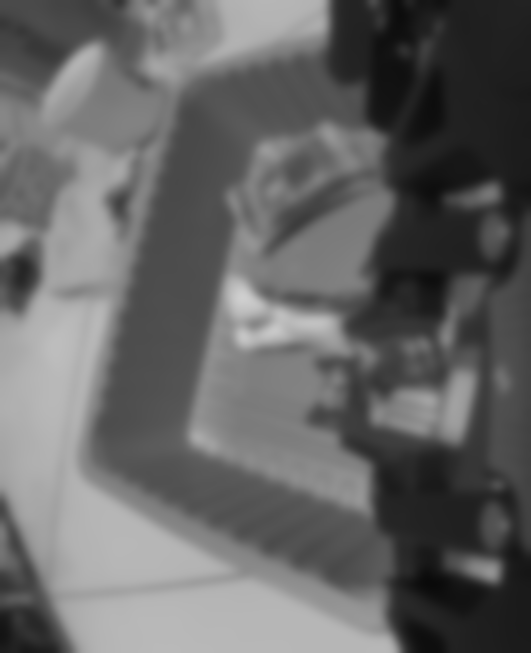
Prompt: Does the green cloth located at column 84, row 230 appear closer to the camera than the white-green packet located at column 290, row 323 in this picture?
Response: No

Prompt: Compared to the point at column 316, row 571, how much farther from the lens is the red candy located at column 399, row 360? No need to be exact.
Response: Approximately 5 centimeters.

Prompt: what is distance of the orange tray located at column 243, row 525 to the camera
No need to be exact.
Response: Approximately 22 centimeters.

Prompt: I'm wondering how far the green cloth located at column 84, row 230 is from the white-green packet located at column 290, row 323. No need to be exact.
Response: It comes to 24 centimeters.

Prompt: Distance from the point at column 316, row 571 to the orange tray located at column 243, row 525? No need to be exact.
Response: Close to 5 centimeters.

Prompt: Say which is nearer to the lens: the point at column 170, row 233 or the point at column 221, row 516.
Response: Looks like the point at column 221, row 516.

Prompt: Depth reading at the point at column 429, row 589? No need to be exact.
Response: The point at column 429, row 589 sits about 8 centimeters away.

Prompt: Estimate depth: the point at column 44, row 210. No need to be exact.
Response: I'd estimate 47 centimeters.

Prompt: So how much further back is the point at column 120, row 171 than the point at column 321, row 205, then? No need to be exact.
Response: Around 11 centimeters, I think.

